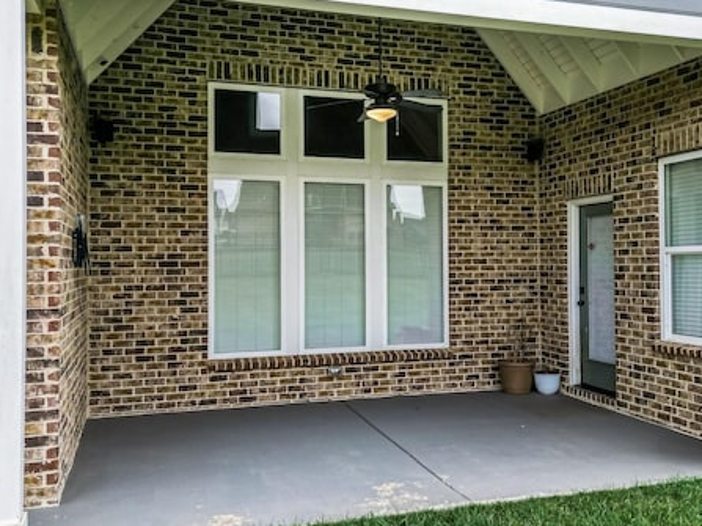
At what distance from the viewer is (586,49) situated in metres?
6.45

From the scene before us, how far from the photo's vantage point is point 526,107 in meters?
7.99

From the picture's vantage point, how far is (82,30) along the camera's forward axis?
513cm

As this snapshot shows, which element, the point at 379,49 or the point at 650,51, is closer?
the point at 650,51

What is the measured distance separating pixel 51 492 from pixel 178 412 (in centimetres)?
266

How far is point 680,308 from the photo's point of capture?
19.2 ft

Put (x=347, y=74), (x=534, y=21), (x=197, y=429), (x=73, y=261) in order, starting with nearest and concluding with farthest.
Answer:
(x=534, y=21) → (x=73, y=261) → (x=197, y=429) → (x=347, y=74)

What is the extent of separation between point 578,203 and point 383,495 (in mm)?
4246

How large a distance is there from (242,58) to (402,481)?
4480 mm

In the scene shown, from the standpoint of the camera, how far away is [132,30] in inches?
246

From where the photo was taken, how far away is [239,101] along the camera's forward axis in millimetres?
7211

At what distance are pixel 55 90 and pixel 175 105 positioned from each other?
2.78 meters

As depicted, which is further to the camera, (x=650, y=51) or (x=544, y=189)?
(x=544, y=189)

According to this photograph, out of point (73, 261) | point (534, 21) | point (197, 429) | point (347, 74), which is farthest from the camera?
point (347, 74)

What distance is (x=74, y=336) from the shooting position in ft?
17.4

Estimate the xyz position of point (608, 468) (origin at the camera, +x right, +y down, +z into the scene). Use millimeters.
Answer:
(1804, 1440, 4852)

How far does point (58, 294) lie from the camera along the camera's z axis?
430cm

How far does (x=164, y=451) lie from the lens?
18.2 feet

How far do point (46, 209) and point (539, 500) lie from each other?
3.37m

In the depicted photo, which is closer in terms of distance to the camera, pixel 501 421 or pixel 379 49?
pixel 501 421

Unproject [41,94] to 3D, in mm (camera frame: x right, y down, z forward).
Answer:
(-1780, -974, 4210)

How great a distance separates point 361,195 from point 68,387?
3.74 metres

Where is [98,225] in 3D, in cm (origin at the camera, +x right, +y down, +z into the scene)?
(-234, -35, 676)
